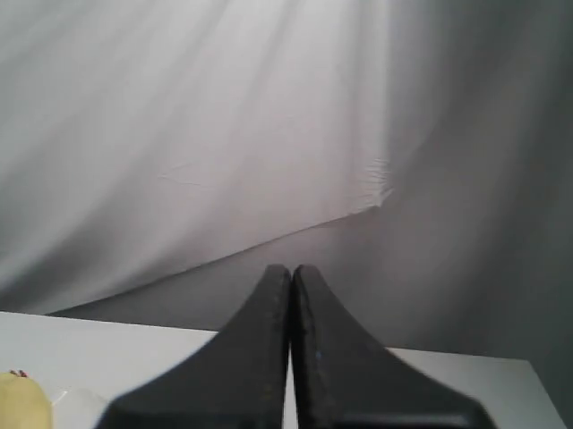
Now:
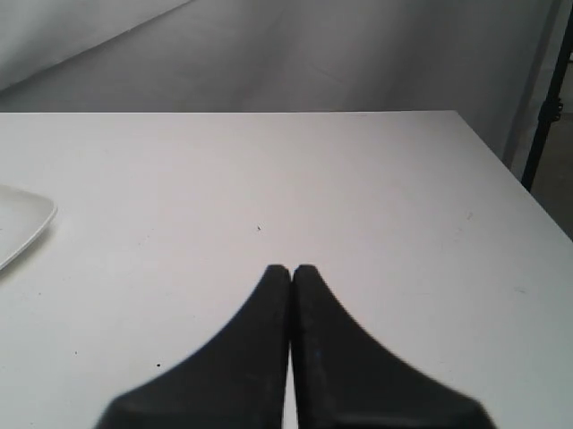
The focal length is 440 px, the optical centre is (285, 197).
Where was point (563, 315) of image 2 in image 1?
out of view
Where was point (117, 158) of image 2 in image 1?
hidden
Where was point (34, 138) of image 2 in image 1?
[161, 361]
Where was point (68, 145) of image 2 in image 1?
hidden
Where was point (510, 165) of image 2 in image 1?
out of view
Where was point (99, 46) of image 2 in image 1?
[217, 261]
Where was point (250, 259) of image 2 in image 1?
out of view
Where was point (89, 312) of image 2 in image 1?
out of view
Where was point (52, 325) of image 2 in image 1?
out of view
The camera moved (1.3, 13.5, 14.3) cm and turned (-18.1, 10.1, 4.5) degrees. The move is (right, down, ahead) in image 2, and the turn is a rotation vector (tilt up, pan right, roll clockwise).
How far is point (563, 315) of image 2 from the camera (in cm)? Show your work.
Same point in image 1: out of view, so can't triangulate
Estimated depth ~ 35.3 cm
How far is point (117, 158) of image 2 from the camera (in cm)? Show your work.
Same point in image 1: hidden, so can't triangulate
Estimated depth ~ 55.0 cm
